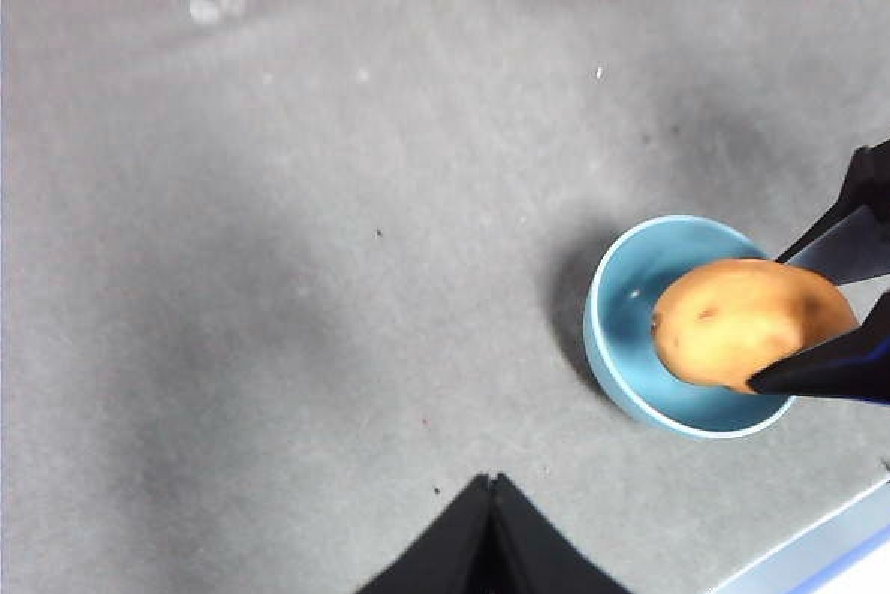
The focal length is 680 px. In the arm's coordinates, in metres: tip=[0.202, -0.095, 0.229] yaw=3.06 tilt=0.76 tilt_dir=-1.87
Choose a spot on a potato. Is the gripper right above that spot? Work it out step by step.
Potato: at (733, 314)
Going straight down, the gripper lands at: (400, 589)
Offset right in the image ≈ 0.123 m
Offset up in the image ≈ 0.101 m
Image right, in the arm's axes = (cos(yaw), sin(yaw)) = (cos(3.06), sin(3.06)) = (-0.997, 0.082)
Image up, in the arm's axes = (-sin(yaw), cos(yaw)) = (-0.082, -0.997)
Move = offset right × image right + offset up × image up = 0.123 × (-0.997, 0.082) + 0.101 × (-0.082, -0.997) = (-0.131, -0.091) m
Target = tip + move = (0.202, -0.095) + (-0.131, -0.091) = (0.071, -0.186) m
Distance to move = √((-0.131)² + (-0.091)²) = 0.160 m
Lined up (within 0.02 m)? 0.160 ≥ 0.02, so no
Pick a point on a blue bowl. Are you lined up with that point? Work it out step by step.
Blue bowl: at (663, 247)
Going straight down, the gripper lands at: (400, 589)
Offset right in the image ≈ 0.132 m
Offset up in the image ≈ 0.175 m
Image right, in the arm's axes = (cos(yaw), sin(yaw)) = (cos(3.06), sin(3.06)) = (-0.997, 0.082)
Image up, in the arm's axes = (-sin(yaw), cos(yaw)) = (-0.082, -0.997)
Move = offset right × image right + offset up × image up = 0.132 × (-0.997, 0.082) + 0.175 × (-0.082, -0.997) = (-0.146, -0.164) m
Target = tip + move = (0.202, -0.095) + (-0.146, -0.164) = (0.056, -0.259) m
Distance to move = √((-0.146)² + (-0.164)²) = 0.220 m
Lined up (within 0.02 m)? 0.220 ≥ 0.02, so no
